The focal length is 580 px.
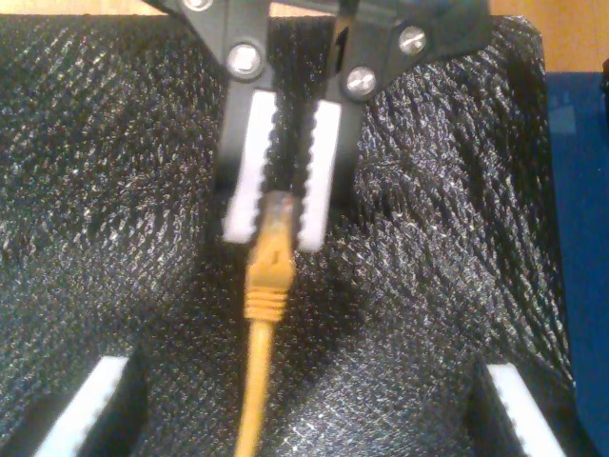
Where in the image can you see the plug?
(277, 224)

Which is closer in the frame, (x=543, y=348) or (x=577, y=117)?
(x=543, y=348)

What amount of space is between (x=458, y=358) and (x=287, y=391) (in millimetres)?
129

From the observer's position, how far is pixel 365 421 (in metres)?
0.42

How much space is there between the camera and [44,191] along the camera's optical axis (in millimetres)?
428

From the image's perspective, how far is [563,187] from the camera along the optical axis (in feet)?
1.67

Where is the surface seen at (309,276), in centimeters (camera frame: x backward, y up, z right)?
(-43.4, -3.8, -0.1)

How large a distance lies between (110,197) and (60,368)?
126 millimetres

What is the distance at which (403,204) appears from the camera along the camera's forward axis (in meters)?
0.45

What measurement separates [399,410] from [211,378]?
0.451ft

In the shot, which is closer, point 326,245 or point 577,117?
point 326,245

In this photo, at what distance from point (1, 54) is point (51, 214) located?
0.13 metres

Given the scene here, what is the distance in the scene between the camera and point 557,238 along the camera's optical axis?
1.503 feet

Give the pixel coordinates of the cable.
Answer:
(255,382)

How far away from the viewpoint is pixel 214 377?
1.366ft

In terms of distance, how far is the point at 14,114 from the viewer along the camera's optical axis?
434mm

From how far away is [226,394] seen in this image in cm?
41.5

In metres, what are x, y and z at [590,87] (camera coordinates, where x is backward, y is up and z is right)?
(-0.534, 0.127, 0.255)
